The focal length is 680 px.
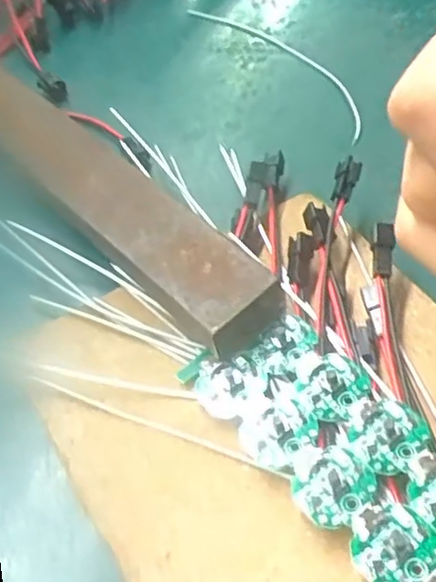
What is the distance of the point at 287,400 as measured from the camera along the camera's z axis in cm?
20.9

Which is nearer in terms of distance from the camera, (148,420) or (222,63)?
(148,420)

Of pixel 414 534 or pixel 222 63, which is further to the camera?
pixel 222 63

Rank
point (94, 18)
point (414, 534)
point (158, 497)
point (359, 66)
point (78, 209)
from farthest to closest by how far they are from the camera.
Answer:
point (94, 18), point (359, 66), point (78, 209), point (158, 497), point (414, 534)

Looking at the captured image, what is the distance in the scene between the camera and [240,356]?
8.67 inches

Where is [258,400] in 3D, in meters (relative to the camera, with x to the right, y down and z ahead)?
(0.013, 0.033, 0.209)

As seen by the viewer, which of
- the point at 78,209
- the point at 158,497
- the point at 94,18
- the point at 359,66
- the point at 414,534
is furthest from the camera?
the point at 94,18

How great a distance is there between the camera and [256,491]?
0.657 feet

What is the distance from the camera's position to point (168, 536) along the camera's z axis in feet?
0.638

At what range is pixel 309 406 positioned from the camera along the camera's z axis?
20.6 centimetres

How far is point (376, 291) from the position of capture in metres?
0.227

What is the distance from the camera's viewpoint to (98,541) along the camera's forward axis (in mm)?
195

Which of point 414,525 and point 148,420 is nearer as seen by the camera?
point 414,525

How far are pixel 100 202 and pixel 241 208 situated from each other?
5.3 cm

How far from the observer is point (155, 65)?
34.0cm

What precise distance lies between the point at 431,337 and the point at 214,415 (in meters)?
0.078

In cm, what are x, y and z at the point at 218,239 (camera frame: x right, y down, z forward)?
(0.0, -1.7, 22.9)

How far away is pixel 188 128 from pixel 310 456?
0.169m

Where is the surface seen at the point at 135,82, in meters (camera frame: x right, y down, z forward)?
(-0.041, -0.103, 0.332)

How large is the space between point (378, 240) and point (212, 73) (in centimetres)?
14.7

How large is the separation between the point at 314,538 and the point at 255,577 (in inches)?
0.77

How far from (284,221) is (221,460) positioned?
10.0 cm

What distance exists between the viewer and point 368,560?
17.7cm
